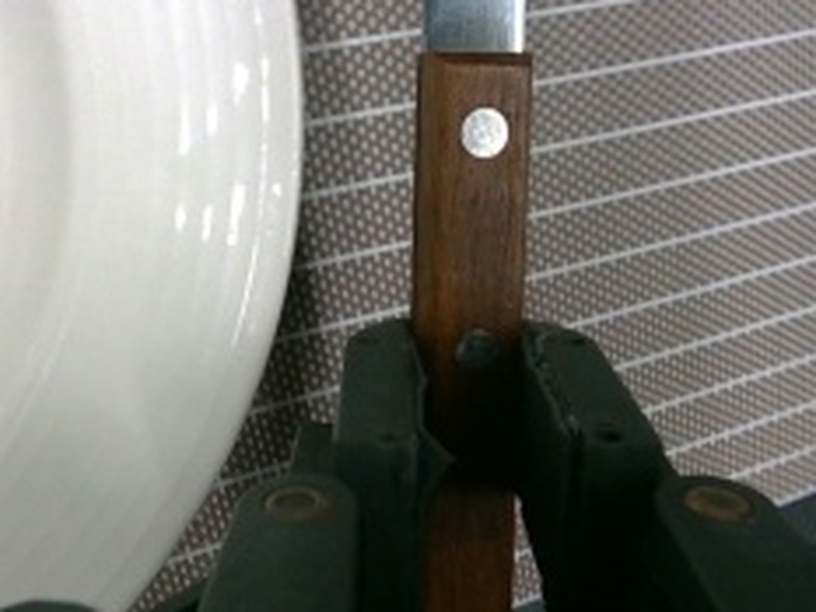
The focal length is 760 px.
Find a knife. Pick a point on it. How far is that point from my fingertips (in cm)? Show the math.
Where the fingertips would meet: at (461, 382), depth ≈ 11.2 cm
Knife: at (471, 64), depth ≈ 8.6 cm
Forward = object depth − fingertip depth = 8.6 − 11.2 = -2.6 cm
Right of the fingertips ≈ -0.1 cm
Down from the fingertips ≈ -3.8 cm
Distance = √(forward² + right² + down²) = √((-2.6)² + (-0.1)² + (-3.8)²) = 4.6 cm
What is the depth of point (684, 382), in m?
0.177
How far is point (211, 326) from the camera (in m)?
0.108
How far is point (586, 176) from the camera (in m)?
0.156
